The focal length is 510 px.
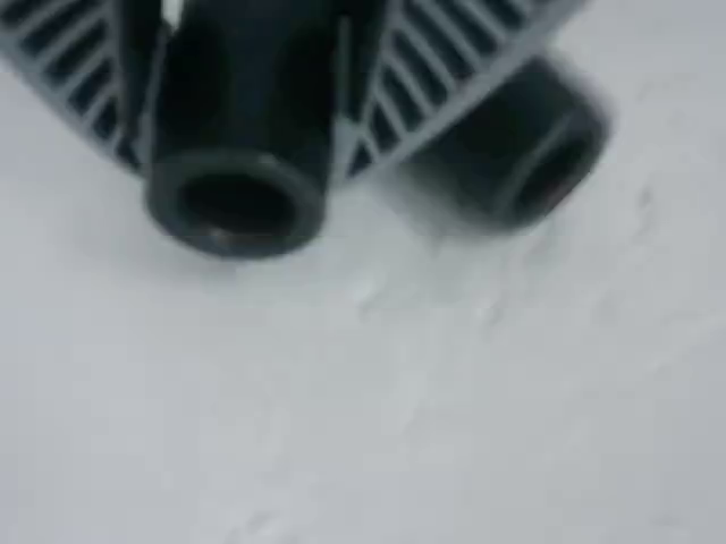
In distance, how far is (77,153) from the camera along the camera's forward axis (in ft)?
0.410

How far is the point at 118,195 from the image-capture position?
0.426ft

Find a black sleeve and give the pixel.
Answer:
[234, 204]

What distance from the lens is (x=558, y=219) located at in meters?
0.140
